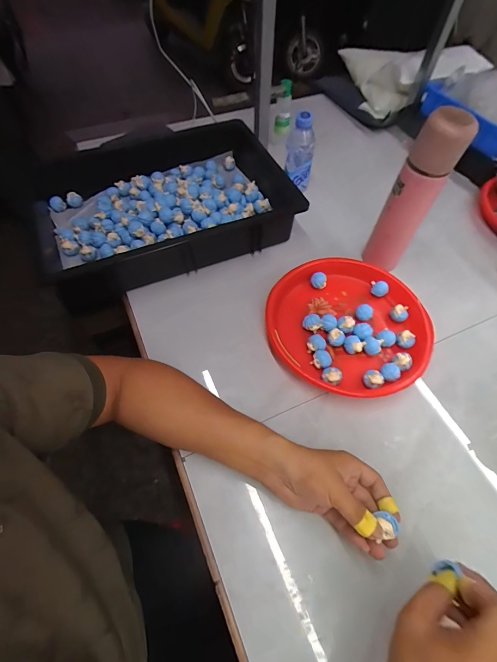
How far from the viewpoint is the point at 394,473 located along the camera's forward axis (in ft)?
1.40

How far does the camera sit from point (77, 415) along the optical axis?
0.35m

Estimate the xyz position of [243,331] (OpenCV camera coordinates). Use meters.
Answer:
(-0.008, 0.000, 0.521)

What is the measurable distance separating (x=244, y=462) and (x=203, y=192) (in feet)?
1.58

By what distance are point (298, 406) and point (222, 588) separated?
233mm

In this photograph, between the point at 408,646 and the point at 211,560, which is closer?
the point at 408,646

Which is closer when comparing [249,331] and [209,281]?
[249,331]

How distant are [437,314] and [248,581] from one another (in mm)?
485

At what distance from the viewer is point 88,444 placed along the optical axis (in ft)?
3.41

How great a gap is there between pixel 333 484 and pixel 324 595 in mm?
136

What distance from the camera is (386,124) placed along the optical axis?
0.85m

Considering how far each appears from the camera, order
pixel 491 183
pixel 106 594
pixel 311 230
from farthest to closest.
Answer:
1. pixel 311 230
2. pixel 491 183
3. pixel 106 594

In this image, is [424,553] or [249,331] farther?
[249,331]

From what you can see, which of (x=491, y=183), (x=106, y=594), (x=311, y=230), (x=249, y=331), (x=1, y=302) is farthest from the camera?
(x=1, y=302)

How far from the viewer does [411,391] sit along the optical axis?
18.77 inches

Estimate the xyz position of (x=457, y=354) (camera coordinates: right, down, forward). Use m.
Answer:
(0.335, 0.038, 0.519)

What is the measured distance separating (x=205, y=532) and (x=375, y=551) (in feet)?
0.64

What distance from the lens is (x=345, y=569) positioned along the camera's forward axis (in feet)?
1.22

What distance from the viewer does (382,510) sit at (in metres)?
0.36

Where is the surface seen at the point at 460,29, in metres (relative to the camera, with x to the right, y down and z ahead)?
(1.139, -1.621, 1.738)

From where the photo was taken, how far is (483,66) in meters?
0.83

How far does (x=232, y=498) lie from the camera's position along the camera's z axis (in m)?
0.41

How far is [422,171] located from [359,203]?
0.64 m
